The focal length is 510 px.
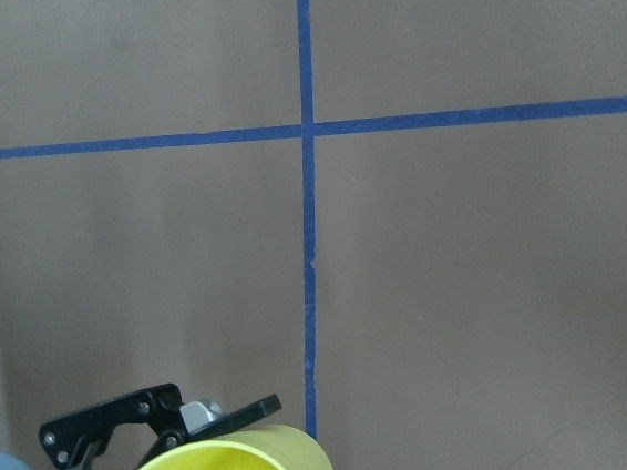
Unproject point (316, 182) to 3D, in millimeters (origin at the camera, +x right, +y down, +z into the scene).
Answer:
(2, -41, 397)

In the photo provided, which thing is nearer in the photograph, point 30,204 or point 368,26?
point 368,26

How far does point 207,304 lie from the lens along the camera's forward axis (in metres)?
0.444

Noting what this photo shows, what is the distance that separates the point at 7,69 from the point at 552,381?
0.569 m

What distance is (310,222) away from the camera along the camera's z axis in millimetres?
401

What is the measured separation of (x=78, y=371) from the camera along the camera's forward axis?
511 millimetres

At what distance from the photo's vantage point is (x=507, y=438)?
357mm

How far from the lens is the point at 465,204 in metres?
0.356

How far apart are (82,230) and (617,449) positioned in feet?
1.553

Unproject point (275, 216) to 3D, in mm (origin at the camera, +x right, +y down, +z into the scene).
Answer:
(-31, -15, 412)

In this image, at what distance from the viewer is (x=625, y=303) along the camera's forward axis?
32.4cm

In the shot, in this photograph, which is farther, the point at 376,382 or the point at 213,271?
the point at 213,271

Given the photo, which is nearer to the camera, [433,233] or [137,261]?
[433,233]

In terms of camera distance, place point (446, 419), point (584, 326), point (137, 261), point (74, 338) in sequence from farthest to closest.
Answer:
point (74, 338)
point (137, 261)
point (446, 419)
point (584, 326)

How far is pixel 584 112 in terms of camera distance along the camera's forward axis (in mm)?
325

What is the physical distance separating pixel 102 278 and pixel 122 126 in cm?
14.6

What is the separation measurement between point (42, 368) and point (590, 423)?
50.6 centimetres

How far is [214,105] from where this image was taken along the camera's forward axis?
42.6 cm

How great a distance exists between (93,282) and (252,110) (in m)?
0.234

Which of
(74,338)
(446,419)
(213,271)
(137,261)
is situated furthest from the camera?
(74,338)

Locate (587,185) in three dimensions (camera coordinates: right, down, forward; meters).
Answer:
(0.173, -0.031, 0.327)

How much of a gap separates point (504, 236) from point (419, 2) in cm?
17.2

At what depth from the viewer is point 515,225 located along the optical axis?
1.131 ft
